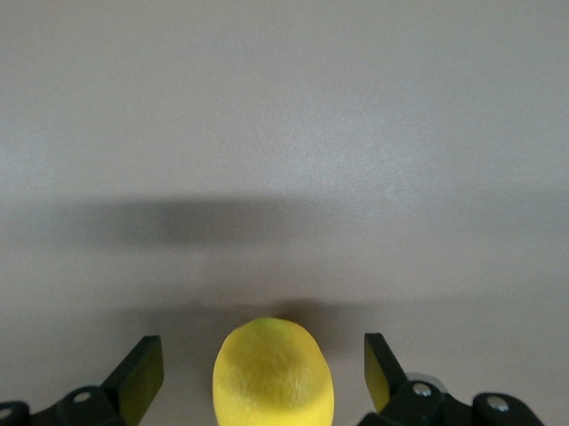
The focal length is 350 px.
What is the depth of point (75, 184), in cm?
21.1
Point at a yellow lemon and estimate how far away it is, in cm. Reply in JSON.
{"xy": [273, 377], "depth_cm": 15.9}
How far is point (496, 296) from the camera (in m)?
0.219
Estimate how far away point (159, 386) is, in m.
0.147
